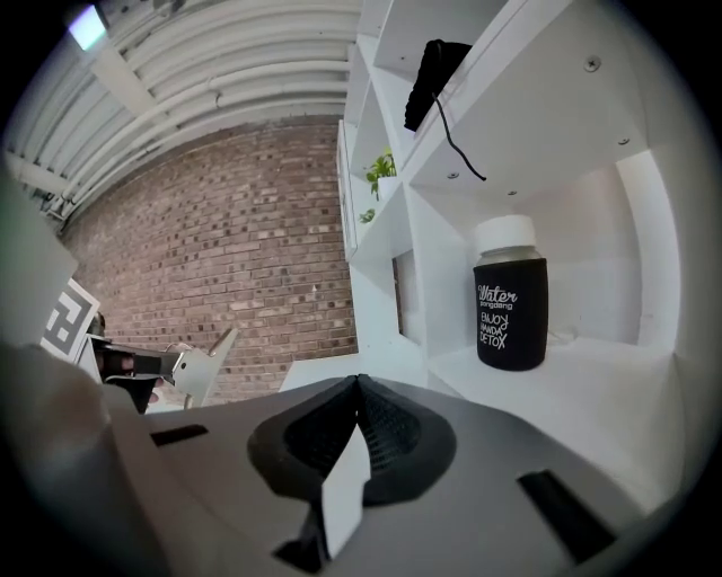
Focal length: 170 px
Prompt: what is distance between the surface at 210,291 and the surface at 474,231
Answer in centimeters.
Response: 125.5

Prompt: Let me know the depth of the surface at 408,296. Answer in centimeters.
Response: 87.1

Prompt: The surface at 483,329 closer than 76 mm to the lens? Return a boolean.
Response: False

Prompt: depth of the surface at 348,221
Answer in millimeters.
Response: 642

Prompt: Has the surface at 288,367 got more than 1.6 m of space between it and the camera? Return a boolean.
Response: False

